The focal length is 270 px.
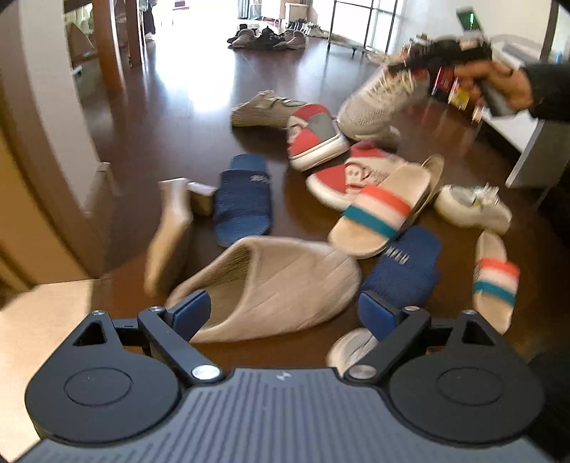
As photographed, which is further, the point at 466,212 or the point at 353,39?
the point at 353,39

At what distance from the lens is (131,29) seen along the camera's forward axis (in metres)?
1.130

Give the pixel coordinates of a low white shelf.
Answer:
[516,132]

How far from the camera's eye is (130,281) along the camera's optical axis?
1.209 ft

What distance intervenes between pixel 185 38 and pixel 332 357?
9.526 ft

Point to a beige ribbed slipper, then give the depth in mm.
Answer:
(270,288), 337 mm

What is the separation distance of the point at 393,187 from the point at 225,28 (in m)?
3.284

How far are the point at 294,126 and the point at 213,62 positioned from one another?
1.104m

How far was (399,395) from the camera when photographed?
0.160 feet

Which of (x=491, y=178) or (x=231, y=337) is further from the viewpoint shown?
(x=491, y=178)

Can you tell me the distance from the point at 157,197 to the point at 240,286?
0.281 m

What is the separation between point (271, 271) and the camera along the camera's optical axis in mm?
346

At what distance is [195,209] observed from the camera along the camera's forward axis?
18.28 inches

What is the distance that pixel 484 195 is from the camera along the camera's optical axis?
0.474 metres

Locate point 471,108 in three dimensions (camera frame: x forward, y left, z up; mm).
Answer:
(993, -928, 615)

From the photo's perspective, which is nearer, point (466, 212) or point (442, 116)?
point (466, 212)

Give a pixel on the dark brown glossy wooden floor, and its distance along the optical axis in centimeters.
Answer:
(171, 117), 73.8 centimeters

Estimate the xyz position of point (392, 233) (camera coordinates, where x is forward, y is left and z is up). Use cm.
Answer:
(40.5, -17.0, -0.4)

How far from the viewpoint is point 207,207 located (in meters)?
0.454

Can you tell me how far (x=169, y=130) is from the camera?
68.2 centimetres
